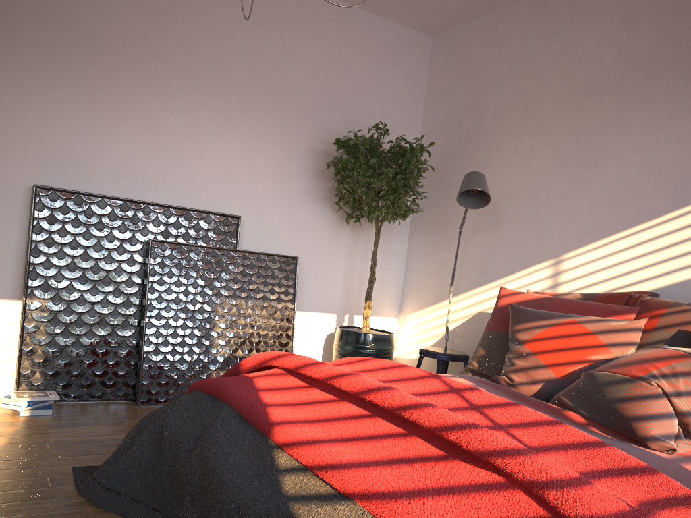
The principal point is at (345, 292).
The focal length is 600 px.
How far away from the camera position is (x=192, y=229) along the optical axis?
12.7 ft

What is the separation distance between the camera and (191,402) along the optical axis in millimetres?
2204

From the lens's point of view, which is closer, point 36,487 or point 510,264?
point 36,487

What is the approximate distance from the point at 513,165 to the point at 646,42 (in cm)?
104

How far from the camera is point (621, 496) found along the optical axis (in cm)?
127

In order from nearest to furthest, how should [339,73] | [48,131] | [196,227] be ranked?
[48,131] → [196,227] → [339,73]

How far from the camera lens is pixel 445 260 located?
4486 mm

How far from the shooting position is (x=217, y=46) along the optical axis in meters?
3.94

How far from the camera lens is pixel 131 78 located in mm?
3677

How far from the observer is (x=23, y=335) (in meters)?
3.38

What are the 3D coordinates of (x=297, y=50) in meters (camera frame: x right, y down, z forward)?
(-0.34, -1.71, 4.23)

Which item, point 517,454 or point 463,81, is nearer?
point 517,454

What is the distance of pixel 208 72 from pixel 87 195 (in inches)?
44.8

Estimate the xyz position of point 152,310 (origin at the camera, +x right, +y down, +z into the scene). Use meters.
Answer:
(-1.18, 0.11, 3.66)

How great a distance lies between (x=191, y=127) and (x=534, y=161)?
2.23m

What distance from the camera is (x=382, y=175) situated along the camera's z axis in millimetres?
4061

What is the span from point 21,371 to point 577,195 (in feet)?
11.1

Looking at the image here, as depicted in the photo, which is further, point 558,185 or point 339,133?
point 339,133

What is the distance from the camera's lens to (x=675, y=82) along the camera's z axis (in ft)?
10.1

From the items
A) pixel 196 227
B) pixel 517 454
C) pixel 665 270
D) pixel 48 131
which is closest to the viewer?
pixel 517 454

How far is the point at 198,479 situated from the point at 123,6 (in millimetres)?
3049

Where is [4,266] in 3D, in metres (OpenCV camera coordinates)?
(-1.95, -0.15, 3.41)

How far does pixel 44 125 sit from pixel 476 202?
2.55m
